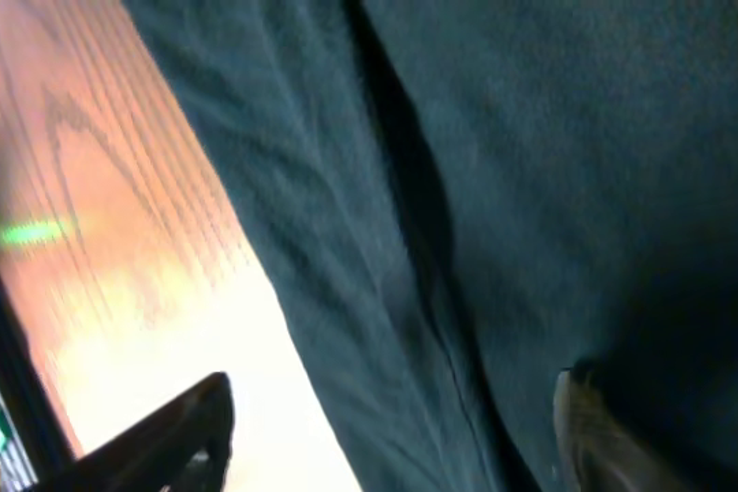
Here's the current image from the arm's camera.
Aligning the TCP with the dark fabric at [518, 170] requires a shift to the right.
As far as I can tell, the dark fabric at [518, 170] is 10 cm from the camera.
